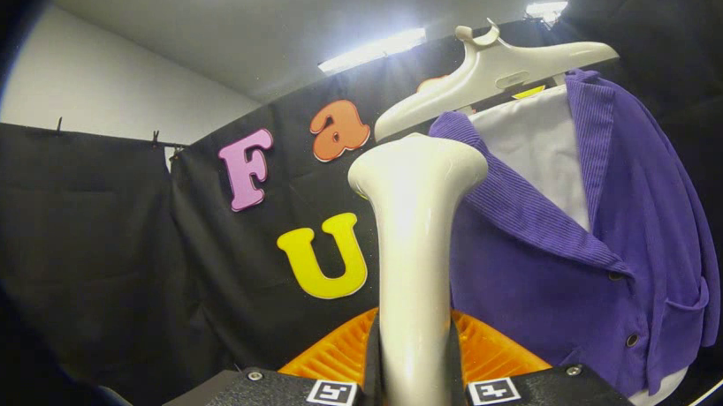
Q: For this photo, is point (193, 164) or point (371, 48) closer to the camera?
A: point (193, 164)
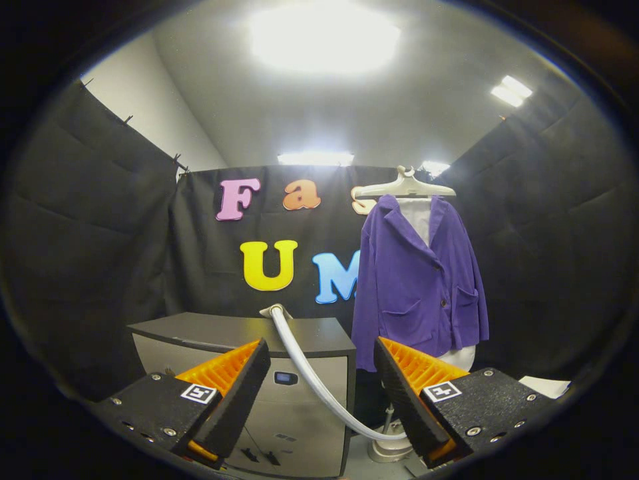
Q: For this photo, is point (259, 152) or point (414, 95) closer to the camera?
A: point (414, 95)
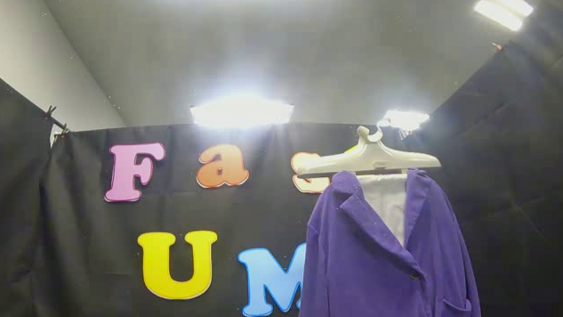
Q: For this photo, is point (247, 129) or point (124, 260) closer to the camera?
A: point (124, 260)
